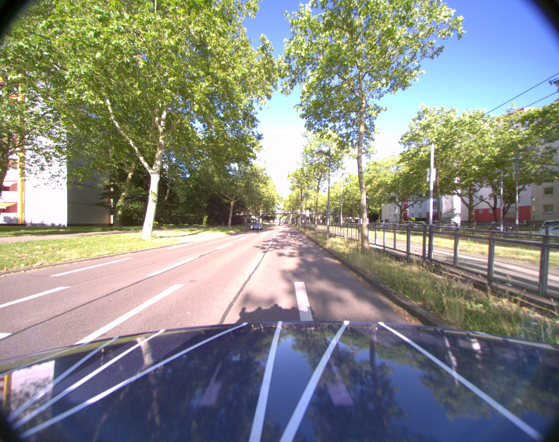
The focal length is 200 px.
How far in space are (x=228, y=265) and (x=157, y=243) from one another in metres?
8.45

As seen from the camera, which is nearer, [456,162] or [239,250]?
[239,250]

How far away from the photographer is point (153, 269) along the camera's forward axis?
727 cm

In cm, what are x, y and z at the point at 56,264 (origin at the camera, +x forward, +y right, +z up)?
(760, -867, -161)

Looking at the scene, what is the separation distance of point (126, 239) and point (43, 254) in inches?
186

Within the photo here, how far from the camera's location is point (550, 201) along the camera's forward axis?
30597 millimetres

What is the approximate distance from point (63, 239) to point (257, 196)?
1267 inches

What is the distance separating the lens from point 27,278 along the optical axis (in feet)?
20.6

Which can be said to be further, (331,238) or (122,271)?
(331,238)

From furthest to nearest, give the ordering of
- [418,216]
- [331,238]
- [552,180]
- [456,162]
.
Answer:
[418,216] → [552,180] → [456,162] → [331,238]

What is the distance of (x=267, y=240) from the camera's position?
671 inches

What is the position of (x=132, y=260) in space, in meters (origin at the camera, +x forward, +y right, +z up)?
(9.16, -6.92, -1.72)

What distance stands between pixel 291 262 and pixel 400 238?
472 inches

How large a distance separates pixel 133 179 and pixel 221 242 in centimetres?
2123

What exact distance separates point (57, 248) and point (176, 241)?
592 centimetres

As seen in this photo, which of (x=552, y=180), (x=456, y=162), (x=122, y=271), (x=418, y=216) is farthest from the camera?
(x=418, y=216)

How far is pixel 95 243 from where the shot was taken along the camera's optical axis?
36.6 ft

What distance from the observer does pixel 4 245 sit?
8.70m

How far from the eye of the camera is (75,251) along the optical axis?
9.44 metres

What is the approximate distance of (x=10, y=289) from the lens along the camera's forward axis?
17.3 ft

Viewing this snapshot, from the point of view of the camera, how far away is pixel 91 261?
333 inches

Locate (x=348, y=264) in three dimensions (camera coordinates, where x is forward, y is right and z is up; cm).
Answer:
(657, 226, -139)

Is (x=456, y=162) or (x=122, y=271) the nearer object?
(x=122, y=271)
